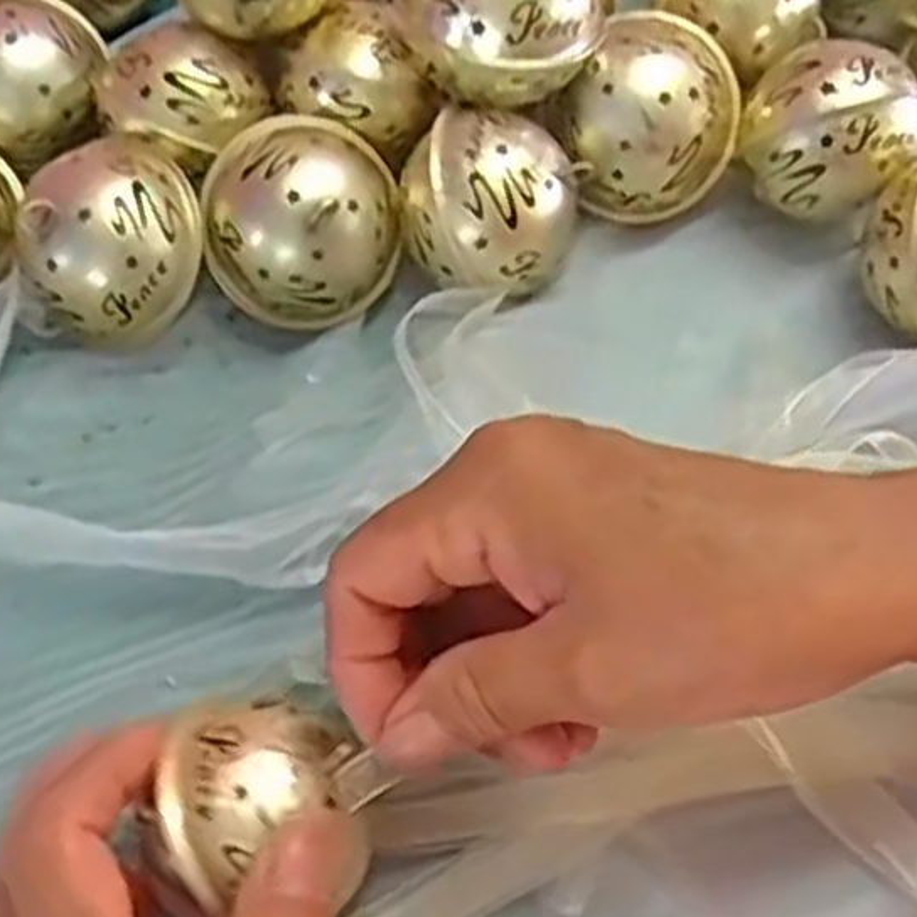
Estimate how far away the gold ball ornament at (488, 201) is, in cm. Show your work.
Edges: (488, 107), (488, 287)
Real span ≈ 5.4 cm
Span in pixels = 287 - 107 = 180 px
Focal length ≈ 1250 px
Depth = focal length · real span / span in pixels = 1250 · 5.4 / 180 = 37.5 cm
